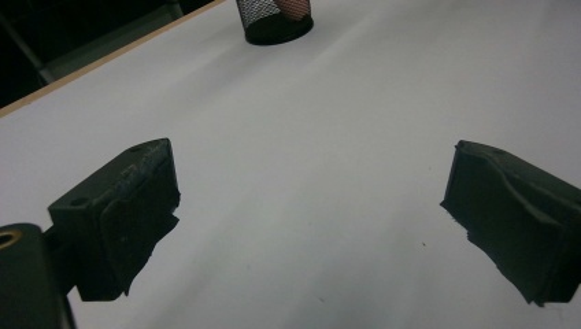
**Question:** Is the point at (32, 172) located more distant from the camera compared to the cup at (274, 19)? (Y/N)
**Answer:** N

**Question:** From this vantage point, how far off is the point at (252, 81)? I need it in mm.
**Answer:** ~282 mm

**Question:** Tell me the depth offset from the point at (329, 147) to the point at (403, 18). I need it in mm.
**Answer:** ~130 mm

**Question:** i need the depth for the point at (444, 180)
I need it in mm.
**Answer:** ~162 mm

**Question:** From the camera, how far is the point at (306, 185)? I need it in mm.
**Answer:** ~177 mm

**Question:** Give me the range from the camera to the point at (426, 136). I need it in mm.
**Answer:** ~188 mm

